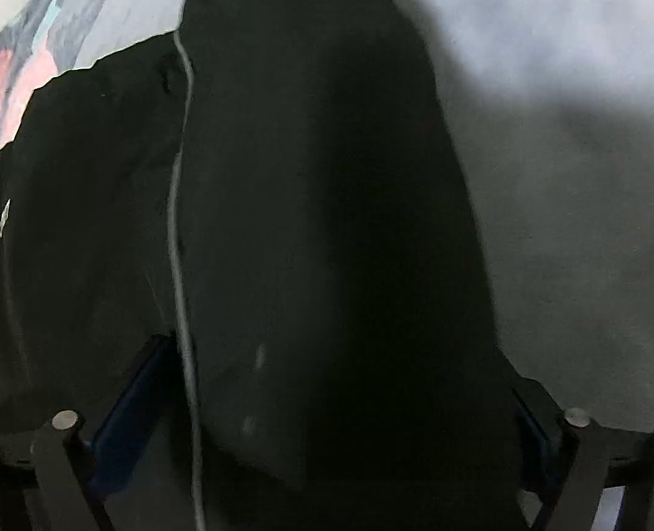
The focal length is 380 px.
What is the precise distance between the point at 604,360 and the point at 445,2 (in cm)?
11.7

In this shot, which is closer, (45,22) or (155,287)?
(155,287)

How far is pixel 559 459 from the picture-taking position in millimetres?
59

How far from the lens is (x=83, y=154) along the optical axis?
0.131 metres

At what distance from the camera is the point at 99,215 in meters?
0.129

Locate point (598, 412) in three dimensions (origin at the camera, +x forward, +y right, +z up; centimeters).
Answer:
(7.7, 7.4, -4.2)

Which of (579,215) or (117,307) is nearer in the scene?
(579,215)

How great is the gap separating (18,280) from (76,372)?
0.053 meters

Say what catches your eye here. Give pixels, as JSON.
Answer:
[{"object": "black garment", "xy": [314, 209]}, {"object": "grey blanket", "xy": [633, 86]}]

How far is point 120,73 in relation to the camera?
0.135 m

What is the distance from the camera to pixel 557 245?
8.5 centimetres

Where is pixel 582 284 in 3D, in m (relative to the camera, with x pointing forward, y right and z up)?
(0.081, 0.066, -0.006)

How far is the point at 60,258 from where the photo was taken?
0.411ft

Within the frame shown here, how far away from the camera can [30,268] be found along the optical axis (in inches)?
4.91

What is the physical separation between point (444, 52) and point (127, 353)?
0.143m

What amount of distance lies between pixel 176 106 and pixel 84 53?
0.234 m

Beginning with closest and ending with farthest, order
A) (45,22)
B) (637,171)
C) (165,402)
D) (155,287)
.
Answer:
(637,171) → (165,402) → (155,287) → (45,22)

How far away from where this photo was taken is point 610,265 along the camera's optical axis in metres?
0.078
